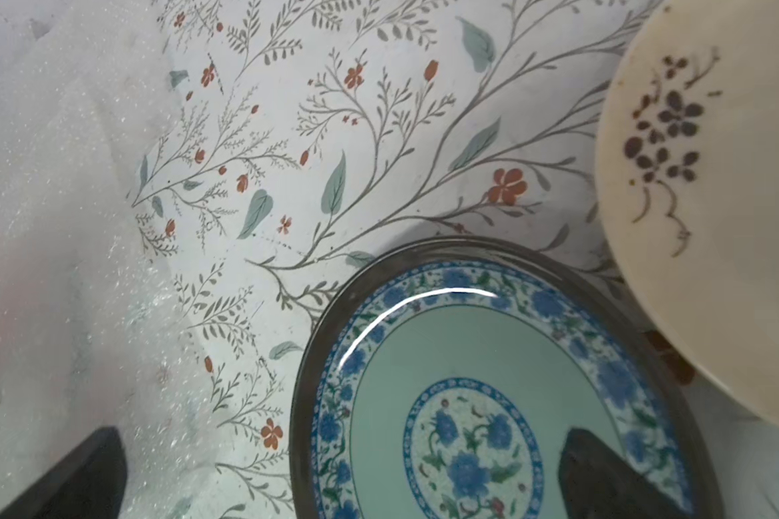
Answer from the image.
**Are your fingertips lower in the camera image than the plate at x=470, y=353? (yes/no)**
Yes.

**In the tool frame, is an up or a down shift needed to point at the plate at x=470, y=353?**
Down.

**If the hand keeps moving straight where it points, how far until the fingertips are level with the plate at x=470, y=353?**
7.3 cm.

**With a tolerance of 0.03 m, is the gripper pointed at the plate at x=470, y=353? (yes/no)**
No.

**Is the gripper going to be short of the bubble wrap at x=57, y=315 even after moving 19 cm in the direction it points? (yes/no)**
Yes.

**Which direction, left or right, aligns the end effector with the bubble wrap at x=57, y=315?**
Left.

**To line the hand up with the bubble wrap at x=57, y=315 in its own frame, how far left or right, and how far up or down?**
Left 26.6 cm and down 18.2 cm.

